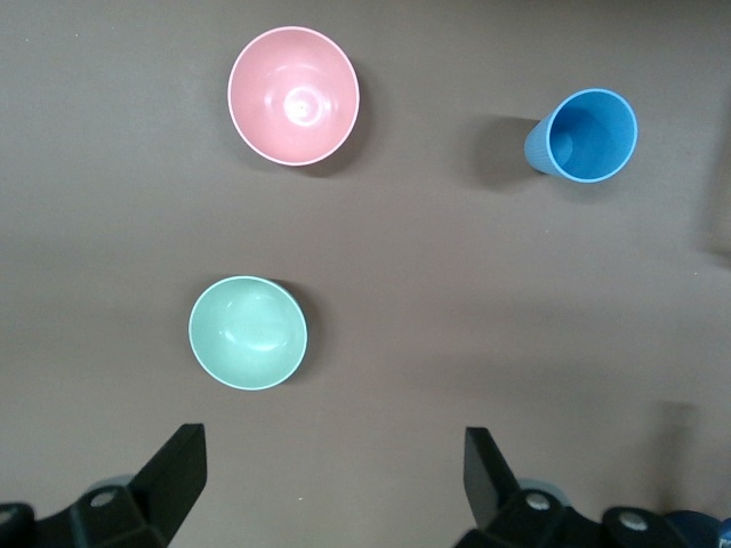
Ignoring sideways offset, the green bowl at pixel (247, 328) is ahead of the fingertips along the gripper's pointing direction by 38 cm.
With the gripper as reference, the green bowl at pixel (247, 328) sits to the left.
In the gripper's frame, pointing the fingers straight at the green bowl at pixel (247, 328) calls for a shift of 14 cm to the left and 5 cm down.
